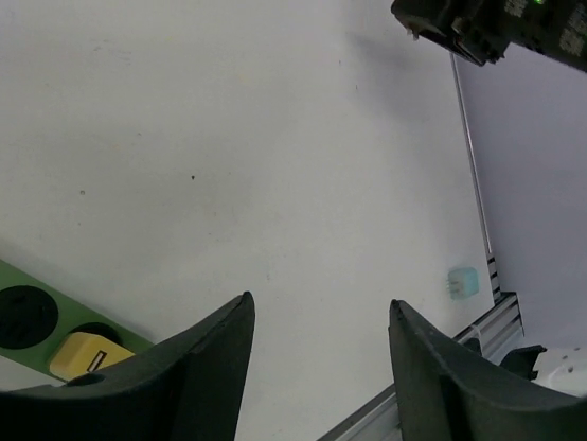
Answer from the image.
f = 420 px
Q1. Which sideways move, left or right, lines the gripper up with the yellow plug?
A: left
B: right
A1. A: left

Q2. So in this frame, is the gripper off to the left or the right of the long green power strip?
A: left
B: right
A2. B: right

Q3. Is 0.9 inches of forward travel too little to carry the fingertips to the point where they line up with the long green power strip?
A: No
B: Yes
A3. B: Yes

